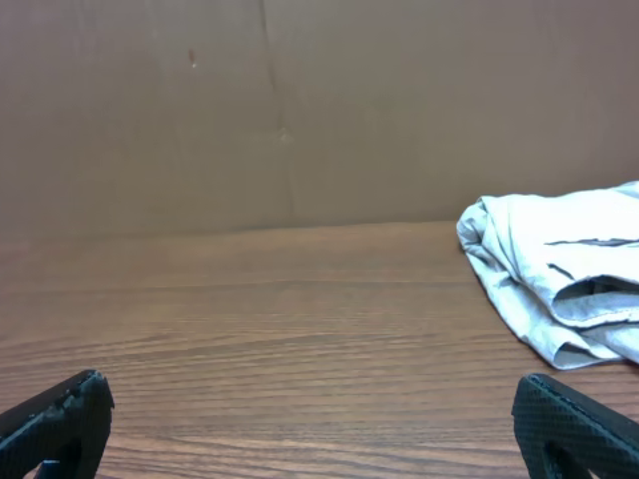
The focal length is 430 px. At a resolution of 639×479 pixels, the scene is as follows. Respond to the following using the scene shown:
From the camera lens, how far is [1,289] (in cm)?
55.7

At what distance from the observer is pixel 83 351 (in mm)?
419

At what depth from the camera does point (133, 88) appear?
0.573 metres

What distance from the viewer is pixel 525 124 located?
57.1 cm

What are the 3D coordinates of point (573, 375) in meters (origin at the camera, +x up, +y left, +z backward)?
(-0.105, -0.195, -0.334)

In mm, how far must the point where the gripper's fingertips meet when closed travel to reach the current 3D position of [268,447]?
237

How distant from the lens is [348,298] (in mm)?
461

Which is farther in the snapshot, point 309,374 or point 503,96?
point 503,96

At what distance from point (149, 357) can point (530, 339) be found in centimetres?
34.1

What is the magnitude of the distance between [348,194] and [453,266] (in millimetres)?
195

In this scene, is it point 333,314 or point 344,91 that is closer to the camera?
point 333,314

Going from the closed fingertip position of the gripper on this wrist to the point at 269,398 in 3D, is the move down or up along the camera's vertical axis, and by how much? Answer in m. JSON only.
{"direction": "down", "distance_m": 0.092}

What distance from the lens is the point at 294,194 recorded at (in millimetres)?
633

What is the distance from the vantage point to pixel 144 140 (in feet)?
1.991

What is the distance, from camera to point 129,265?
23.09 inches

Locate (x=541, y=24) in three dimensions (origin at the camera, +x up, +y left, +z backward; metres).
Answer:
(0.258, -0.265, -0.517)

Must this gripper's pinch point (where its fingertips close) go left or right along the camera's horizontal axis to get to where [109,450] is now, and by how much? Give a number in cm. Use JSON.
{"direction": "left", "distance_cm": 15.1}

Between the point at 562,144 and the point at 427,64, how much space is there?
0.703 ft

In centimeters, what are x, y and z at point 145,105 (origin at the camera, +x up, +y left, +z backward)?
(18.3, 23.8, -58.4)

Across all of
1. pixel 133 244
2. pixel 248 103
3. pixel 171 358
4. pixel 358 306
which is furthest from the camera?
pixel 133 244

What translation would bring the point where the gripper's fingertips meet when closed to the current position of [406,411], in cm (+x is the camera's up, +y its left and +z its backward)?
(-9.2, -6.6, -22.3)

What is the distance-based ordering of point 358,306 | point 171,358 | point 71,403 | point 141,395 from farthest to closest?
point 358,306
point 171,358
point 141,395
point 71,403

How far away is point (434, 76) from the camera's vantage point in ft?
1.799

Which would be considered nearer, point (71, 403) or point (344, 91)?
point (71, 403)

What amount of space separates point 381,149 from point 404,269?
182 millimetres

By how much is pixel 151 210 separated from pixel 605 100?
2.126 ft

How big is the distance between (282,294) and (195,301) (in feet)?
0.328
